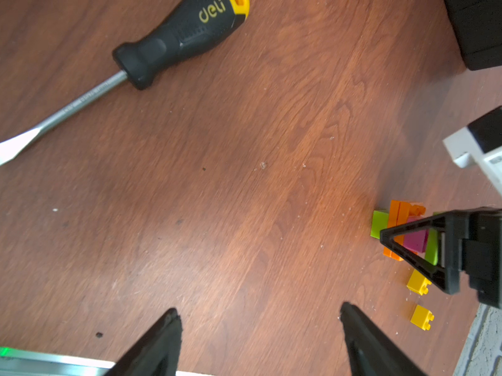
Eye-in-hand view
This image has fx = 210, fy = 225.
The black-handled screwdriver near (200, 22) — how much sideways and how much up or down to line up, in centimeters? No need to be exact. 4 centimetres left, 11 centimetres up.
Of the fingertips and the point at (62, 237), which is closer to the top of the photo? The point at (62, 237).
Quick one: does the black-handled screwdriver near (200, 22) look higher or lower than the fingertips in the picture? Higher.
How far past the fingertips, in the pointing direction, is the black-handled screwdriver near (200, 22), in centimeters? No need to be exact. 9 centimetres.
